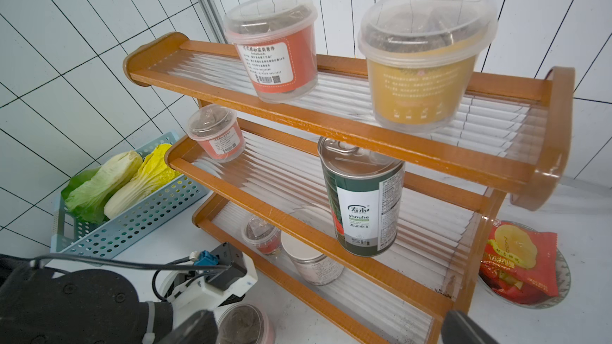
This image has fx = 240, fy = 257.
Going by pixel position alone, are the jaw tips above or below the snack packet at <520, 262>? below
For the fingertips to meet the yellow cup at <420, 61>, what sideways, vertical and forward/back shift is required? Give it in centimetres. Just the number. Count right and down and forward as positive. 4.9, -8.8, 8.3
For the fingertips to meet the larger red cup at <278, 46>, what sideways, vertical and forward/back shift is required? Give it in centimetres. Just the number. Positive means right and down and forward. -4.2, -9.8, 15.3
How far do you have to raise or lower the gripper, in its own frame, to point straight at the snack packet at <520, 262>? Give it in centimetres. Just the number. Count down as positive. 14.3
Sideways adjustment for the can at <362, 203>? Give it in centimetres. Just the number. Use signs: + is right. 2.7
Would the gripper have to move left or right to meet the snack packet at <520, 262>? right
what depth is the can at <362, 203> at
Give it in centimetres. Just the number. 20.0
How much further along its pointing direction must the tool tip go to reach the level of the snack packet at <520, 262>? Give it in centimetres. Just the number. 18.8
